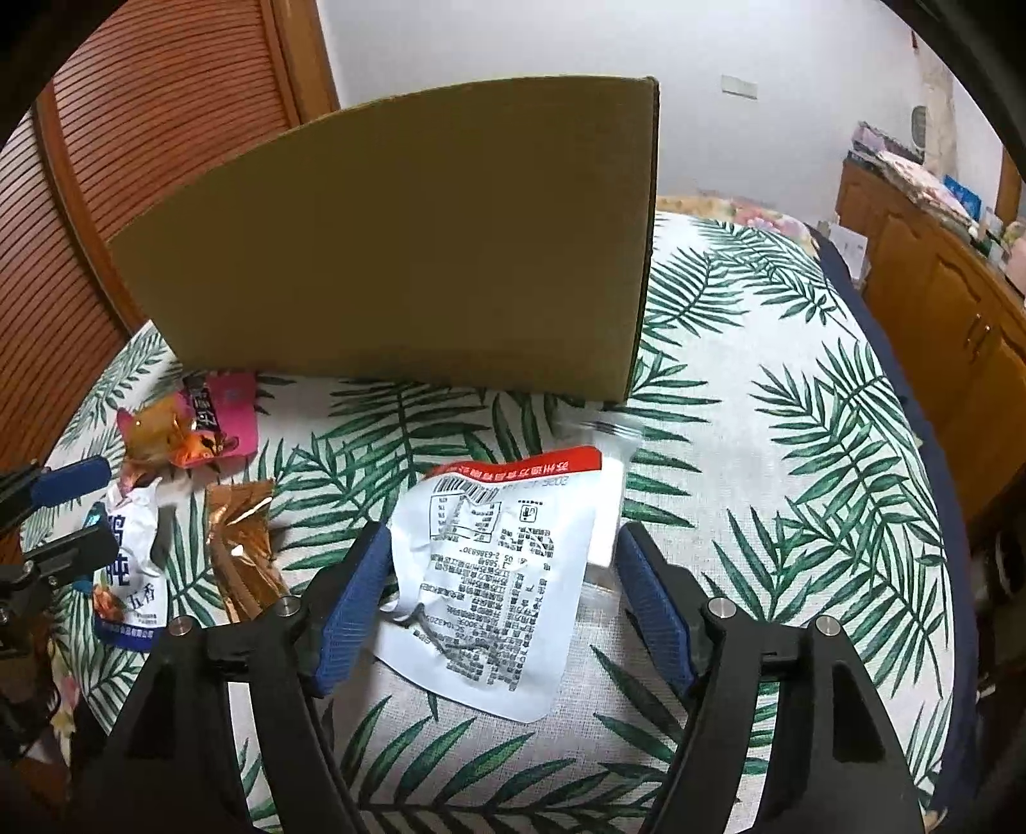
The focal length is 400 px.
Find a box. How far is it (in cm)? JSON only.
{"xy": [411, 244], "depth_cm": 11.9}
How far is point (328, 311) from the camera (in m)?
0.15
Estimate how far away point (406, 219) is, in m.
0.11
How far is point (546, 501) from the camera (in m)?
0.12
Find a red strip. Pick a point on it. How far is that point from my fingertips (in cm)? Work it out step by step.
Where the fingertips would meet: pixel (505, 534), depth ~ 12.9 cm
Red strip: pixel (567, 462), depth ~ 12.6 cm
Ahead = object depth - fingertip depth = 12.6 - 12.9 = -0.3 cm
Right of the fingertips ~ 2.0 cm
Down from the fingertips ~ -2.5 cm
Distance = sqrt(ahead**2 + right**2 + down**2) = sqrt((-0.3)**2 + 2.0**2 + (-2.5)**2) = 3.2 cm
